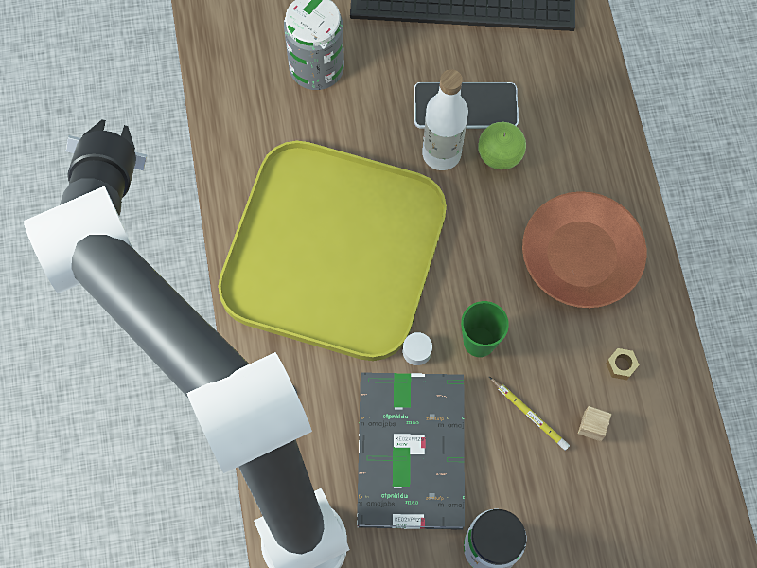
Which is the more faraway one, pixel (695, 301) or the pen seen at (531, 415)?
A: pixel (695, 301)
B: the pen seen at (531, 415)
A: pixel (695, 301)

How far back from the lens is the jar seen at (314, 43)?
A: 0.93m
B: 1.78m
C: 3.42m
B: 1.78m

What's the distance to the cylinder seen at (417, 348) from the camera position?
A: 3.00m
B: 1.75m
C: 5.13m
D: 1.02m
B: 1.75m

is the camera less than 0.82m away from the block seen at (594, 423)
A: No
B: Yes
A: No

